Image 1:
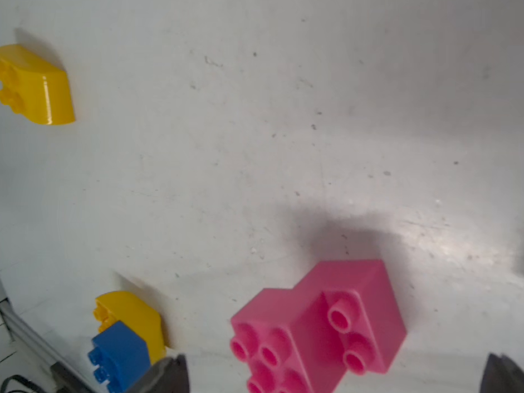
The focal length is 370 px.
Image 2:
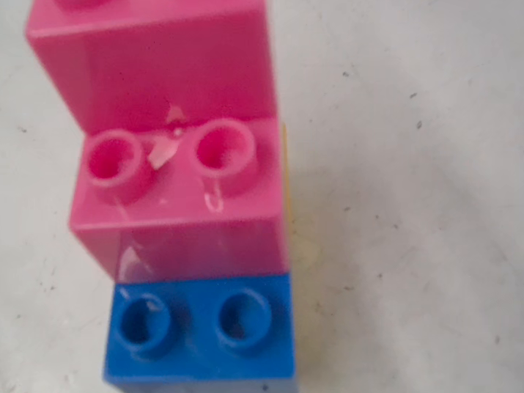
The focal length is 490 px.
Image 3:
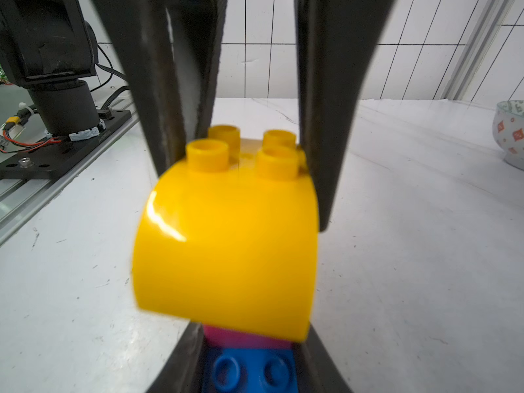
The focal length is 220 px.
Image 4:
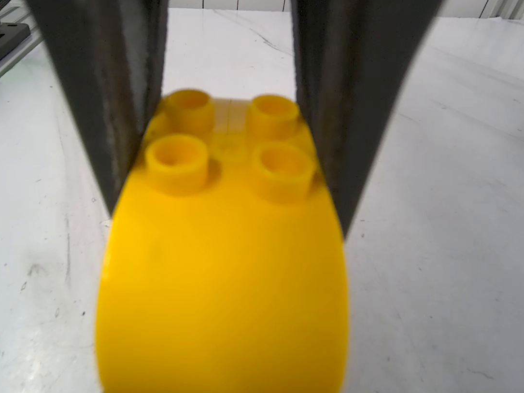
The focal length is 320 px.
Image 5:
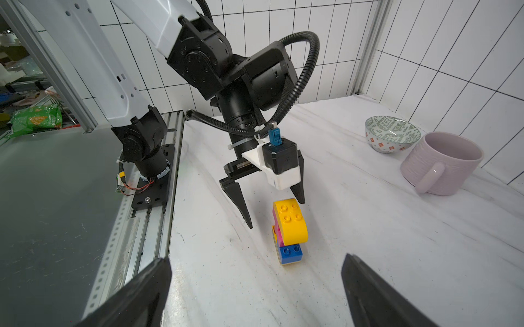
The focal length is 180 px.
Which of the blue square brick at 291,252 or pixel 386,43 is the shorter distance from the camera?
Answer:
blue square brick at 291,252
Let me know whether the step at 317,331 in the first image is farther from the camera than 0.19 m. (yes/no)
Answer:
no
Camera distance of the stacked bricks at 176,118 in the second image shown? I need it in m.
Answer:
0.079
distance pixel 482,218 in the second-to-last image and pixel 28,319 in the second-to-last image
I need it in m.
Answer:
0.233
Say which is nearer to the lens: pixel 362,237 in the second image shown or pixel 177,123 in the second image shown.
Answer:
pixel 177,123 in the second image shown
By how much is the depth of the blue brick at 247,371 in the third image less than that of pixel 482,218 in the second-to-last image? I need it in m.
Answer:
0.136
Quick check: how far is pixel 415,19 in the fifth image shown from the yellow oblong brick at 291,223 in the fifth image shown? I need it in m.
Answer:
0.675
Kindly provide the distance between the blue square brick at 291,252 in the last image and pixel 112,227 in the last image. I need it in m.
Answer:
0.341
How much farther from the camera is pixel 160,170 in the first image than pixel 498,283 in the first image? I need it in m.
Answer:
0.106
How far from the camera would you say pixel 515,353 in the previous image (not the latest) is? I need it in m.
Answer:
0.150
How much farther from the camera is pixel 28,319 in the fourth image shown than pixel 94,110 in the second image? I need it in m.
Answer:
0.044
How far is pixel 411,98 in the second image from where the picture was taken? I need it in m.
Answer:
0.149
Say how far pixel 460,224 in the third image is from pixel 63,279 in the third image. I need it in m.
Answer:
0.308
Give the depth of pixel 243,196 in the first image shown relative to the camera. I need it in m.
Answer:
0.173
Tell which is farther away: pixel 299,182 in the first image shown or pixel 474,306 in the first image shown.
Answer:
pixel 299,182 in the first image shown
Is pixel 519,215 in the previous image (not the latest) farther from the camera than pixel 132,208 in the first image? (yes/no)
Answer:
no
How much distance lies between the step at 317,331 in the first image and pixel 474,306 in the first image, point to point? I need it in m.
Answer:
0.054
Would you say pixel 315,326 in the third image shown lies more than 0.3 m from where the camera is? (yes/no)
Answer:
no
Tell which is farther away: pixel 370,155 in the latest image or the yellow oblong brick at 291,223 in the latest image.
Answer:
pixel 370,155 in the latest image
